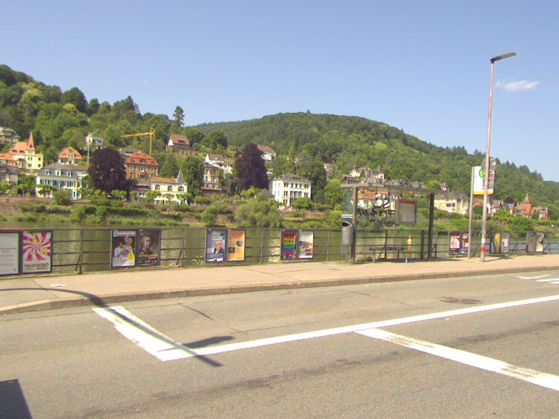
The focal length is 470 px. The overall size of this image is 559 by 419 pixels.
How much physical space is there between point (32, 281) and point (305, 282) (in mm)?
5674

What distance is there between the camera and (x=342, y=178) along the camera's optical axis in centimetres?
1529

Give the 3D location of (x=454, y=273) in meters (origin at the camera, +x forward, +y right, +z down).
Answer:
(13.28, 4.78, 1.71)

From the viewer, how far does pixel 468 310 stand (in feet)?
26.2

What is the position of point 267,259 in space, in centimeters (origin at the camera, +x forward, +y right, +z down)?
(1410, -38, 145)

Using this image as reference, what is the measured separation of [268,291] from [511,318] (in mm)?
4189

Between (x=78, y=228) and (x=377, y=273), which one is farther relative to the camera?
(x=377, y=273)

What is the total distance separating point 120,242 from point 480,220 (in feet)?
42.4

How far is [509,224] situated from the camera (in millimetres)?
21828

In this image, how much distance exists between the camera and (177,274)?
10.1m

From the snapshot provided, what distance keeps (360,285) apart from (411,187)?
7394 mm

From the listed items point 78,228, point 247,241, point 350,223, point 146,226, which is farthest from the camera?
point 350,223

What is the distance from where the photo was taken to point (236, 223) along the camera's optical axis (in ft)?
44.1

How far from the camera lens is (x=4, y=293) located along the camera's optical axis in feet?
24.5

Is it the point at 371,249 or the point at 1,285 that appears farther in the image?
the point at 371,249

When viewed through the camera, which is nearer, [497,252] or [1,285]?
[1,285]

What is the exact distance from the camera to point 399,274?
493 inches

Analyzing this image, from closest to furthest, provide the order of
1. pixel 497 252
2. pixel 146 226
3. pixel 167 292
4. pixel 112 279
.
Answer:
pixel 167 292 < pixel 112 279 < pixel 146 226 < pixel 497 252

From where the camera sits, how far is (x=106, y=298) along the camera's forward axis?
25.7ft

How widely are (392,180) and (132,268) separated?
8.62 meters

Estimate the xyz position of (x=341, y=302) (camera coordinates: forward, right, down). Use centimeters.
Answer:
(860, 111, 162)

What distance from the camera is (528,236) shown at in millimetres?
22588

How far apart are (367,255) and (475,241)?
667cm
